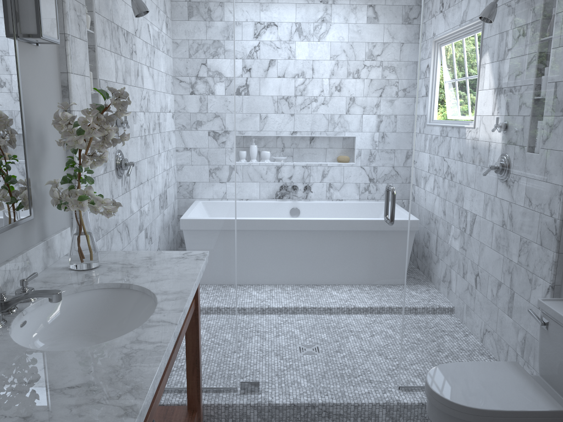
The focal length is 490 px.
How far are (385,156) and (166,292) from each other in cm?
511

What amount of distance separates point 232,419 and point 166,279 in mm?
960

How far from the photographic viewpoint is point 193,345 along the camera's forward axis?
216 cm

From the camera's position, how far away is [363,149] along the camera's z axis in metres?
6.38

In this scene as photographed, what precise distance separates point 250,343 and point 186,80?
3906 millimetres

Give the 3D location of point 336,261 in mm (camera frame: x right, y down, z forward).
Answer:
(606, 557, 5343)

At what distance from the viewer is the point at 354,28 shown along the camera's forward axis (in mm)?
6810

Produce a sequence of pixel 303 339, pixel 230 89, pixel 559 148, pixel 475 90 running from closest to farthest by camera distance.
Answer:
pixel 303 339 → pixel 559 148 → pixel 475 90 → pixel 230 89

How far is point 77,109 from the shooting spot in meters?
4.97

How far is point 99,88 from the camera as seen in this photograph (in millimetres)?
5229

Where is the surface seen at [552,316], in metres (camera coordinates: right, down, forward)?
(1.10, 0.43, 1.98)

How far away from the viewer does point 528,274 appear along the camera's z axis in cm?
465

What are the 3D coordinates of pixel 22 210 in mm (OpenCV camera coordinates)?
(-928, -3, 1745)

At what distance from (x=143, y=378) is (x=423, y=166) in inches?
217

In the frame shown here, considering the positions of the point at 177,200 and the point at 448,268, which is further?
the point at 177,200

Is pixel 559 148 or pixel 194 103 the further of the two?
pixel 194 103

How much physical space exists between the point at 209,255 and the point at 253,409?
320 cm

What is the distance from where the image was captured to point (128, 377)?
1156mm

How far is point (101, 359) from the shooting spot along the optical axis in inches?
48.7

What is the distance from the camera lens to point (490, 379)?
76.6 inches

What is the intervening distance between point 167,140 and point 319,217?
7.15 ft

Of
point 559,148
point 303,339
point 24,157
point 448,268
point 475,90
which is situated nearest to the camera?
point 24,157

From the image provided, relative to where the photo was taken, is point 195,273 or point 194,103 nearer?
point 195,273
